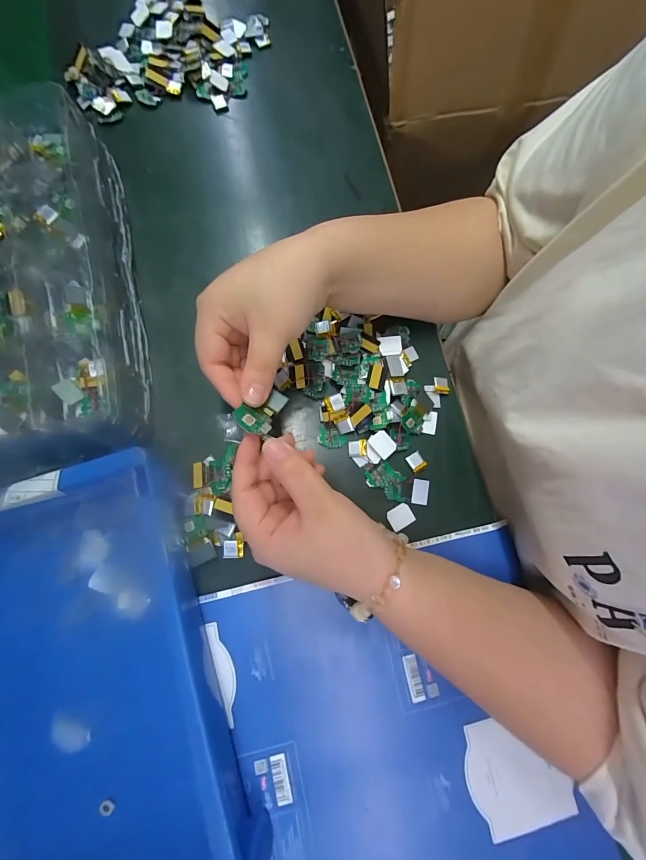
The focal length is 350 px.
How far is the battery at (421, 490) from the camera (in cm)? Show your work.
Edge pixels: (422, 479), (418, 505)
True size: about 2.3 cm
Apparent size = sqrt((422 - 418)^2 + (505 - 479)^2) = 26 px
Distance = focal length * true size / apparent size = 350 * 2.3 / 26 = 31.0 cm
